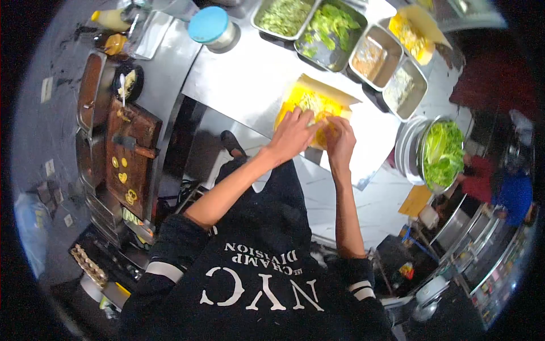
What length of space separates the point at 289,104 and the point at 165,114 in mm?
406

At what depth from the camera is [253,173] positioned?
36.9 cm

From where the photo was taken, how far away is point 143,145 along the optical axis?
461mm

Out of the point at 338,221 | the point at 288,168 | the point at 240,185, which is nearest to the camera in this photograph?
the point at 240,185

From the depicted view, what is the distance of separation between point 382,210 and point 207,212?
1.827 metres

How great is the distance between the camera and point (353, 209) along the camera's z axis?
1.258ft

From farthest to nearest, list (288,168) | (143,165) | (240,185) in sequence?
(288,168) > (143,165) > (240,185)

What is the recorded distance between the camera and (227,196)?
345 millimetres

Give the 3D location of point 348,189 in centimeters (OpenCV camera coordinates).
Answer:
(17.3, 5.8, 39.6)

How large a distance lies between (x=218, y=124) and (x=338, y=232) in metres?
1.126

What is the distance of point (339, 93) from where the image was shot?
439 mm

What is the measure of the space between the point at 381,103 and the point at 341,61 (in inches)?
6.93

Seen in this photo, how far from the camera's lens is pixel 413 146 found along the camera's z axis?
0.490 m

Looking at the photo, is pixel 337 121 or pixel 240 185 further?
pixel 337 121

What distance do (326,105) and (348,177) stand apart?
0.199m

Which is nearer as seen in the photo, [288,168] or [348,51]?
[348,51]

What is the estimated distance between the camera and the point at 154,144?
488mm

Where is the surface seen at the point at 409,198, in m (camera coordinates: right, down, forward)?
(1.587, 0.396, 1.630)

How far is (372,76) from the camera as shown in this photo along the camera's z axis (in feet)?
1.358

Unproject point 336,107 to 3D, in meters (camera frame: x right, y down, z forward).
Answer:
(0.163, -0.161, 0.447)

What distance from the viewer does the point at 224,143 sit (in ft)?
4.512

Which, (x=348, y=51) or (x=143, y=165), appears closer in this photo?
(x=348, y=51)

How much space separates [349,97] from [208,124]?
3.188 feet
